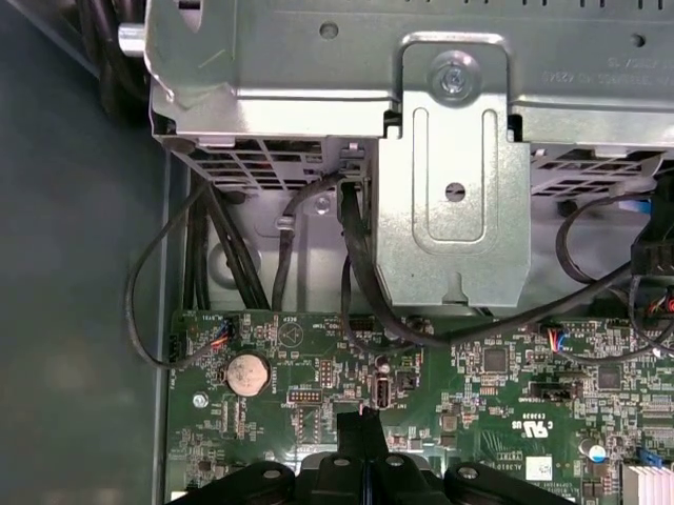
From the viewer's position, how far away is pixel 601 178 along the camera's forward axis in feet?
0.583

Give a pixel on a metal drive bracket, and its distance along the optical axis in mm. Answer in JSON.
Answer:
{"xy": [452, 200], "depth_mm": 131}

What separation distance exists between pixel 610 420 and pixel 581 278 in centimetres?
7.5

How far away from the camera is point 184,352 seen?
0.208m

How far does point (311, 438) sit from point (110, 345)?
0.104 m

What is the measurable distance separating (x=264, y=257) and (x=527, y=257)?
13.8 centimetres

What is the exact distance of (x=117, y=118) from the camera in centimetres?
15.2

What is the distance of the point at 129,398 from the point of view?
17.3 cm

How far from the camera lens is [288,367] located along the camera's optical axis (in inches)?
8.18

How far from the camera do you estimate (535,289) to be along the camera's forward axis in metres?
0.224

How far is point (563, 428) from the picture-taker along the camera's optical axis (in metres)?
0.207

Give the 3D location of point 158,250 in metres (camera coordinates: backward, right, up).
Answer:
(-0.196, -0.083, 0.003)

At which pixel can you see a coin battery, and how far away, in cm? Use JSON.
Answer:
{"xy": [246, 370], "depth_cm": 20.1}

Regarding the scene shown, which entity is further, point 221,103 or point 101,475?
point 101,475

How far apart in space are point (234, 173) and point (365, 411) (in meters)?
0.113

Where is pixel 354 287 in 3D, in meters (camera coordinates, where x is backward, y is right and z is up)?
(-0.222, 0.010, -0.016)

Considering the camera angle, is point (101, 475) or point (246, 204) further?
point (246, 204)

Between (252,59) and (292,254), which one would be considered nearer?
(252,59)

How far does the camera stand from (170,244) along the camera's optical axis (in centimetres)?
21.0
